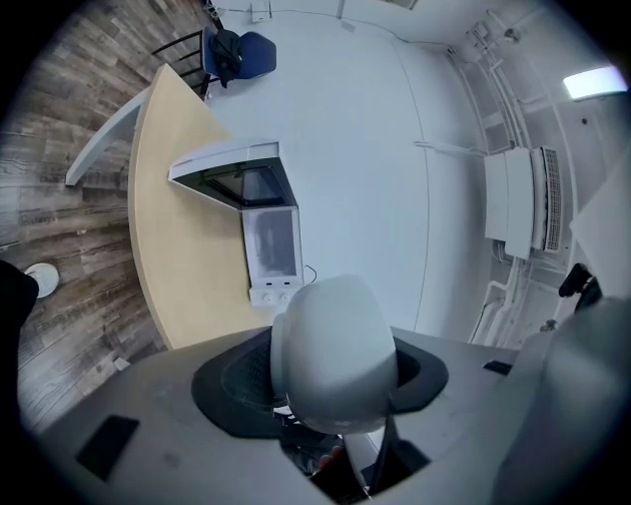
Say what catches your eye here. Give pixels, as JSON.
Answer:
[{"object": "bowl", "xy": [336, 358]}]

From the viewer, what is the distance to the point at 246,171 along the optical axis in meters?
0.241

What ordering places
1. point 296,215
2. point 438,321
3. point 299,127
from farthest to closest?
point 438,321 > point 299,127 > point 296,215

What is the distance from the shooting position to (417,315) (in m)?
1.339

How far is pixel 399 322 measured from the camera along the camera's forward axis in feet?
4.395

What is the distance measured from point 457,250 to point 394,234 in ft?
2.781

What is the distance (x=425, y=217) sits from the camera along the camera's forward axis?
1.124 m

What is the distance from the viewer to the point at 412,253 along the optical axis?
3.883ft

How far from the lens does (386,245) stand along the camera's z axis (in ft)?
3.771

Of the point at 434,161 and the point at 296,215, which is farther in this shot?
the point at 434,161

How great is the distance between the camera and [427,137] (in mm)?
959

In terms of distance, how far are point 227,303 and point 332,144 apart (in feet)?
3.749

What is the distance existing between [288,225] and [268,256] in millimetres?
157

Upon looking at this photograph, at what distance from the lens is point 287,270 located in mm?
620

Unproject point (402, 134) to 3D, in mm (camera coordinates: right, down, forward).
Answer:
(709, -972, 950)

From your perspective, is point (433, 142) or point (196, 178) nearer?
point (196, 178)

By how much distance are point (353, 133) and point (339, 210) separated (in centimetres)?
60.7

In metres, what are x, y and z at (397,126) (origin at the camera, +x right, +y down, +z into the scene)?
(0.666, -1.036, 0.932)
